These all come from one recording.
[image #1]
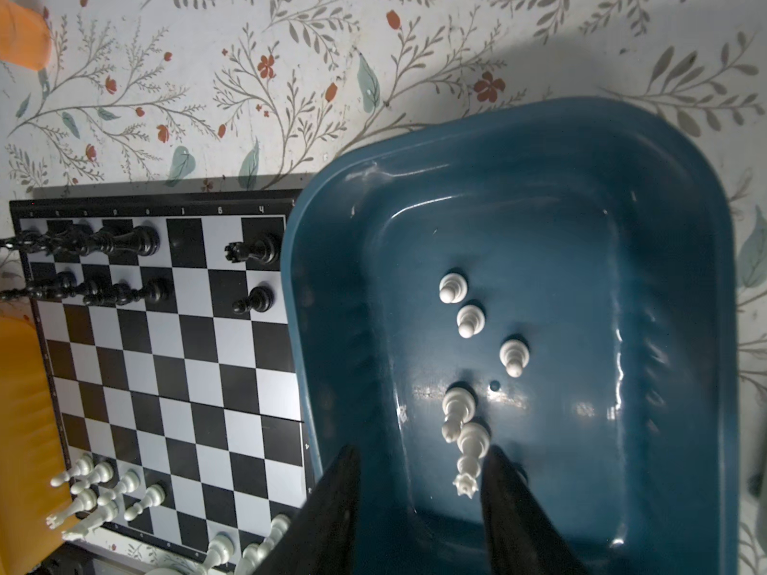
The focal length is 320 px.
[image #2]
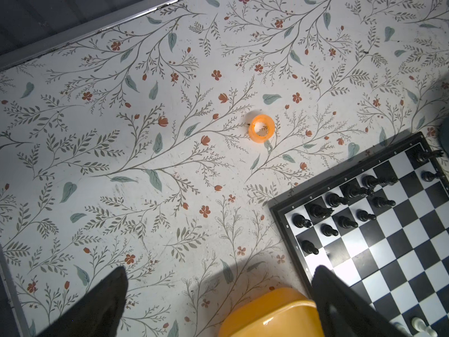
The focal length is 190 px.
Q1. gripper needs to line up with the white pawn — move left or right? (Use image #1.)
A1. Left.

